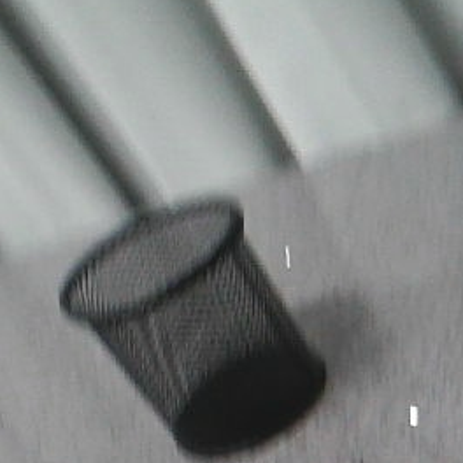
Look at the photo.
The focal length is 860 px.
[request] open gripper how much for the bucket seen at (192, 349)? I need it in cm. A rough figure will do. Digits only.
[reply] 7
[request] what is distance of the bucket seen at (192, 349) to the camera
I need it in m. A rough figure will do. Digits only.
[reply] 0.36
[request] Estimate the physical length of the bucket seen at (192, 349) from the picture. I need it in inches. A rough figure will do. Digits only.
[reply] 5
